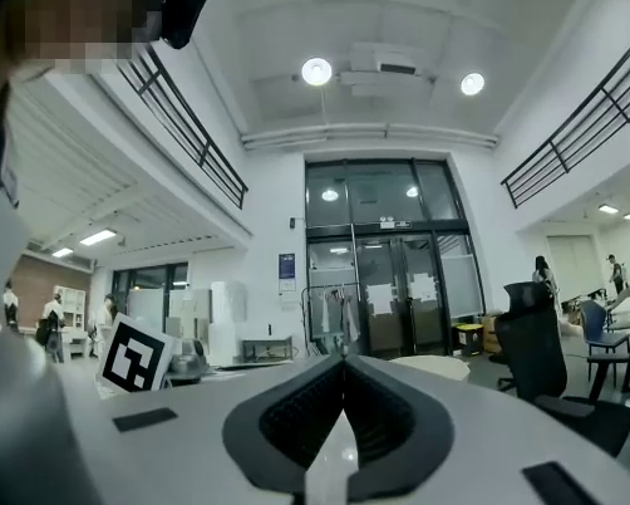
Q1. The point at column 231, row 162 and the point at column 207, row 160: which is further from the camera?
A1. The point at column 231, row 162.

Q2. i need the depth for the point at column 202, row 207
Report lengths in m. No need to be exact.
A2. Roughly 2.3 meters.

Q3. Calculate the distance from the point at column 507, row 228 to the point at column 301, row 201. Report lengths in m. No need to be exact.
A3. Roughly 4.4 meters.

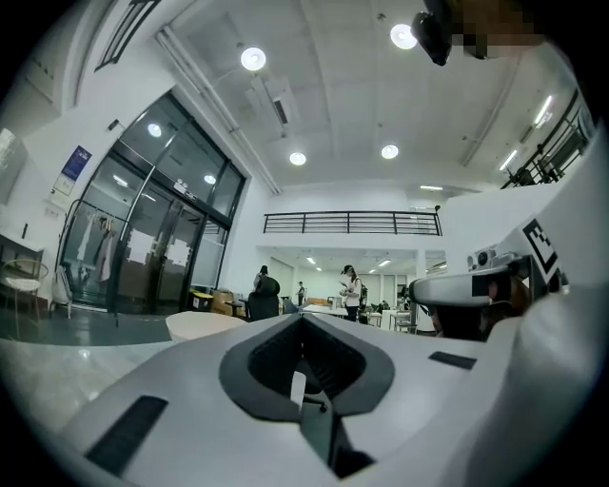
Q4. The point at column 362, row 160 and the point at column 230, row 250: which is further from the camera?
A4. The point at column 362, row 160.

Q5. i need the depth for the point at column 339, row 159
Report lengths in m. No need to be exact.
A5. Roughly 4.5 meters.

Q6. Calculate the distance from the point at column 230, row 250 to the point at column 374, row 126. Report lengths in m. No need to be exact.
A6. Roughly 5.5 meters.

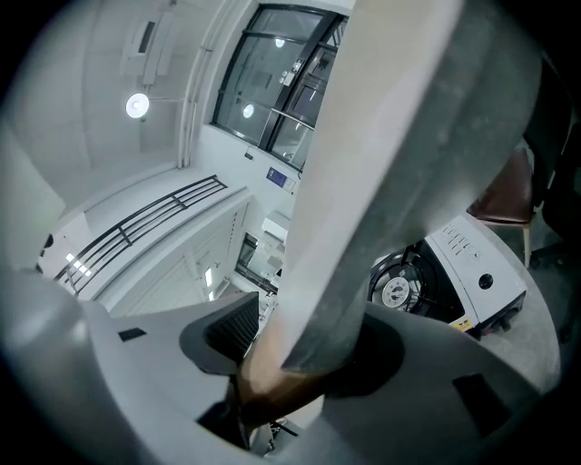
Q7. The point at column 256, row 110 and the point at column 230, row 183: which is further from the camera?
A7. The point at column 230, row 183.

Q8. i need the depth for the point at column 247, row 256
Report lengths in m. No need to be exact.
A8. Roughly 5.4 meters.

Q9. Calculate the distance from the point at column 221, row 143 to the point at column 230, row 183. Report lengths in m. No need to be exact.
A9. Roughly 1.0 meters.

